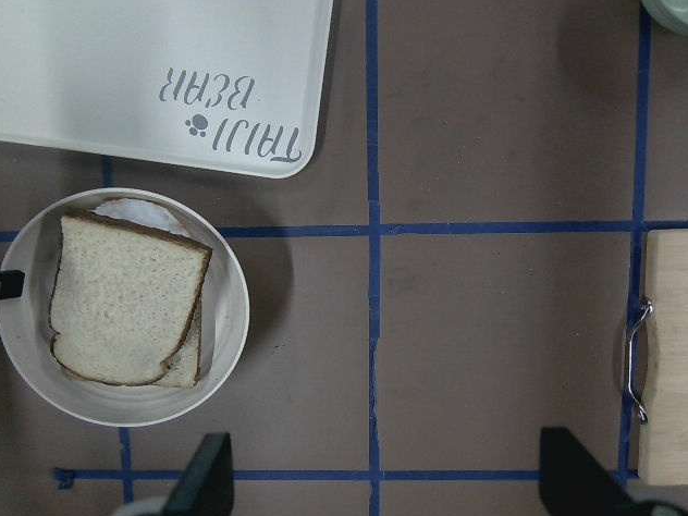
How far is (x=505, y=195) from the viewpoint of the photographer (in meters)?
0.45

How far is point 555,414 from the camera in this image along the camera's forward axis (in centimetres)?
47.6

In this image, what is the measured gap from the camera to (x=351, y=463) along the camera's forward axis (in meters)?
0.49

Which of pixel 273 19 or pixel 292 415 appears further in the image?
pixel 292 415

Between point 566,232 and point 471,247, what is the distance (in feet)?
0.28

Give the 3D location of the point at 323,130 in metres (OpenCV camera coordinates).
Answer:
(-0.018, -0.114, 0.453)

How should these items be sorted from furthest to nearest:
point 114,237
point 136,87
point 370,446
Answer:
point 370,446
point 136,87
point 114,237

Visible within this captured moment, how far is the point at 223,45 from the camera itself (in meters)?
0.45

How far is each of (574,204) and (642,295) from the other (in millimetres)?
106

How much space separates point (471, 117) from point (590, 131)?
0.344ft

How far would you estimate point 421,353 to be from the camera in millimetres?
474

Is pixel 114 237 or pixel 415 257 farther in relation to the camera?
pixel 415 257

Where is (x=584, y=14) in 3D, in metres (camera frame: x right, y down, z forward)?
(0.207, -0.210, 0.434)

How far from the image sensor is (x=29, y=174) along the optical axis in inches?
18.38

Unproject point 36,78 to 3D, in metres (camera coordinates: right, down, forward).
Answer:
(-0.277, -0.161, 0.454)

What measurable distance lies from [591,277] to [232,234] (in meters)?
0.33

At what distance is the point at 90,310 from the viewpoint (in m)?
0.43

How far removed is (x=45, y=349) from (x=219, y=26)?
33.3 cm

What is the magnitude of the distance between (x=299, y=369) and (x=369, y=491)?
13.9 cm

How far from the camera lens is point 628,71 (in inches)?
17.24

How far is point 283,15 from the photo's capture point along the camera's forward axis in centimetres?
44.1

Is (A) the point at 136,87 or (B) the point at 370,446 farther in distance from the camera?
(B) the point at 370,446

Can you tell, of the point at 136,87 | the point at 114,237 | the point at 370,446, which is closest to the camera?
the point at 114,237
